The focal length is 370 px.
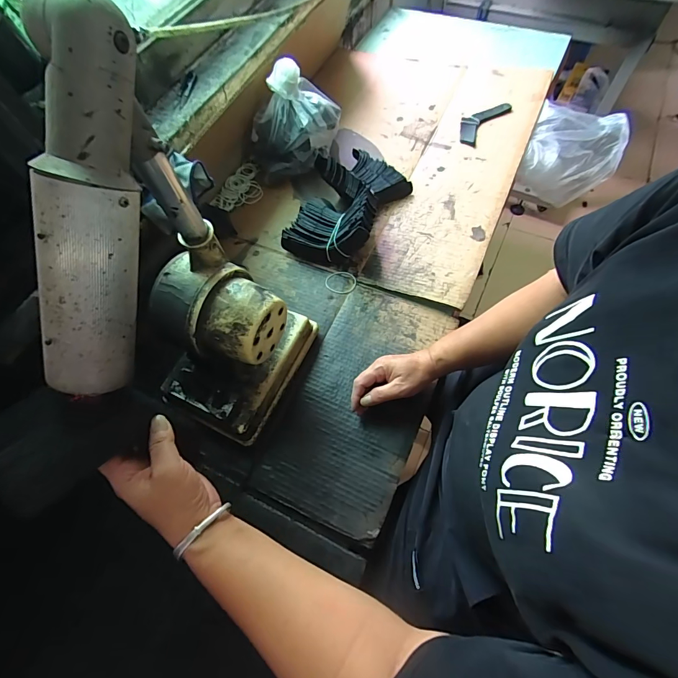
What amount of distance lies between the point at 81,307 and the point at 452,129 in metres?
0.822

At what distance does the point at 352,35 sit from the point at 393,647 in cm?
132.9

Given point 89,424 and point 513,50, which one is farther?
point 513,50

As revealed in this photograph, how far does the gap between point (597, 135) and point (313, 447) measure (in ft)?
2.813

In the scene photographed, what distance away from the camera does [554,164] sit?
30.19 inches

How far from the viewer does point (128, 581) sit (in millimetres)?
492

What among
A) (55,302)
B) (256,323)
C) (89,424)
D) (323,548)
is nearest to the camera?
(55,302)

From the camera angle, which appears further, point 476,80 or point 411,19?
point 411,19

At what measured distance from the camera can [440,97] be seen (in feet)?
2.815

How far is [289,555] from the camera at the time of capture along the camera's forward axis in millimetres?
335

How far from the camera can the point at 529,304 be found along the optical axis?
45.5 centimetres

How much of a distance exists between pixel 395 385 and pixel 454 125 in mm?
643

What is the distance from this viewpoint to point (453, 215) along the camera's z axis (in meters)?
0.702

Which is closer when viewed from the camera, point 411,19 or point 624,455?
point 624,455

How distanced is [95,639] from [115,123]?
56.0 centimetres

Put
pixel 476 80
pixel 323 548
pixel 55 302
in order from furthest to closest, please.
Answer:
pixel 476 80 > pixel 323 548 > pixel 55 302

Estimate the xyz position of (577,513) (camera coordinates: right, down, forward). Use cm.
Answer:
(14.3, 10.5, 22.0)

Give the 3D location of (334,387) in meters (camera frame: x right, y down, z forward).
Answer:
(-0.008, 0.078, 0.587)

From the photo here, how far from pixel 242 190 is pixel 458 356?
0.566 metres

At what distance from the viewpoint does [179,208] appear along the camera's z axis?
371 millimetres

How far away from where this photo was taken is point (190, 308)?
0.430 meters

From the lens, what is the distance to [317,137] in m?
0.740

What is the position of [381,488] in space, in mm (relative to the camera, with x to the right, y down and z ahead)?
(59, 210, 514)
